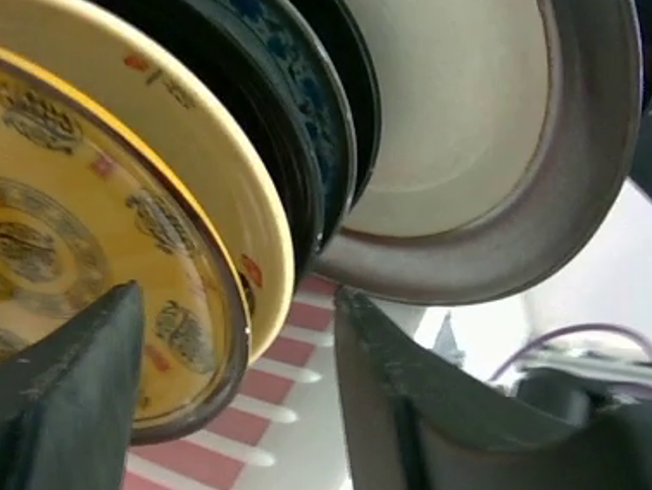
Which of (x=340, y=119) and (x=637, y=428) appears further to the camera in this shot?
(x=340, y=119)

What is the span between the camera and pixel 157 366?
204 mm

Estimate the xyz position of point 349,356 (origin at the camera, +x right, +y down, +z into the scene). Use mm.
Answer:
(4, 20, 122)

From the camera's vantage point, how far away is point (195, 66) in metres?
0.175

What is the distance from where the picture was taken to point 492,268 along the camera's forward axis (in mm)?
249

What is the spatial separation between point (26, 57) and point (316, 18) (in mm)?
87

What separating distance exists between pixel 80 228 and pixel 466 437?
13.6 centimetres

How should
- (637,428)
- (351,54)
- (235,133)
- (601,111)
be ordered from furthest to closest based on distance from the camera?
(351,54) → (601,111) → (235,133) → (637,428)

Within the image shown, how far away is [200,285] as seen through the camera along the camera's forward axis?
0.589 feet

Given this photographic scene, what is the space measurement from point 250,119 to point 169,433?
4.29 inches

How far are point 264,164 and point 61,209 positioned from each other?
0.057 m

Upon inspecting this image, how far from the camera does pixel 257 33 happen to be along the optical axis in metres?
0.184

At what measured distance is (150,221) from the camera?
0.554 feet

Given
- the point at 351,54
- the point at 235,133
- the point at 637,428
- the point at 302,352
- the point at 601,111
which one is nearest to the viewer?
the point at 637,428

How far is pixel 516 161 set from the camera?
22.4 cm

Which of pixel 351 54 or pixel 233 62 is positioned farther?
pixel 351 54

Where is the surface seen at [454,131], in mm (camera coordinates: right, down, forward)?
(44, -39, 235)

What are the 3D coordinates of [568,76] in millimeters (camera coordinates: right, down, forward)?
(66, -47, 190)

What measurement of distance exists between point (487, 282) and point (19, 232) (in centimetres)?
16.2

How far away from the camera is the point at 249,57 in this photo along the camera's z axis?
17.5cm

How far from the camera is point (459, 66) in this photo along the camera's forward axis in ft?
0.713

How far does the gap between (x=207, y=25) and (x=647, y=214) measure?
2.326 feet
